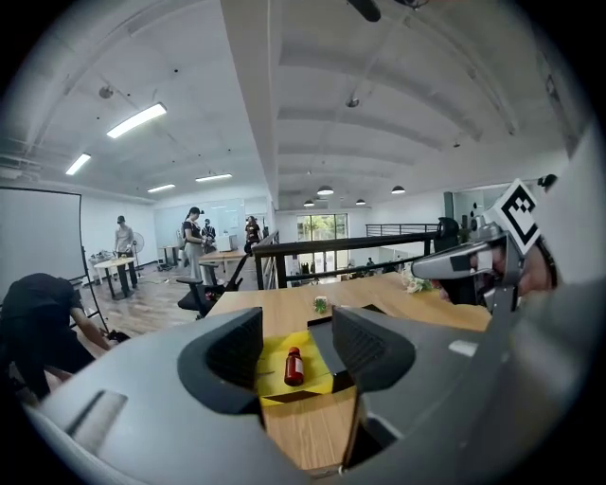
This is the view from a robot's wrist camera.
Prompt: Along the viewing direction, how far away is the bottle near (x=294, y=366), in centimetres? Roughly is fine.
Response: I'd estimate 28 centimetres.

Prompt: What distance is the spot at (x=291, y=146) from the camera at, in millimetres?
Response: Its depth is about 4103 millimetres.

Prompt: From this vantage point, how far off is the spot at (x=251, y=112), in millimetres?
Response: 974 millimetres from the camera.

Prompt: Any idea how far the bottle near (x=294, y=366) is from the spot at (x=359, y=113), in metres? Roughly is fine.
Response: ~4.45 metres

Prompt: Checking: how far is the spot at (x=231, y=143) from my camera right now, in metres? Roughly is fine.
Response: 3.53 metres.

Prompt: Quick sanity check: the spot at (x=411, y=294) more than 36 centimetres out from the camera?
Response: Yes

